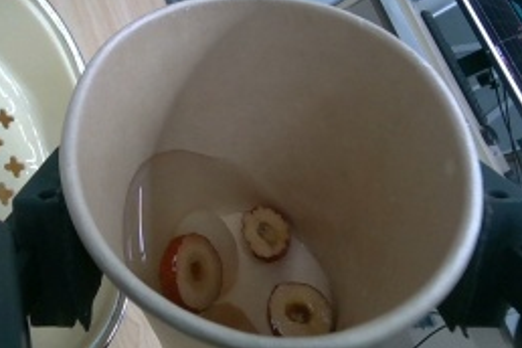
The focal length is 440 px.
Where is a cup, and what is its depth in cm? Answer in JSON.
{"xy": [257, 81], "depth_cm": 11.5}
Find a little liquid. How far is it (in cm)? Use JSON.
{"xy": [191, 193], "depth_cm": 13.4}
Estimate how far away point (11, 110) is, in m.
0.161
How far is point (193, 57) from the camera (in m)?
0.102
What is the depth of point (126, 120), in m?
0.094
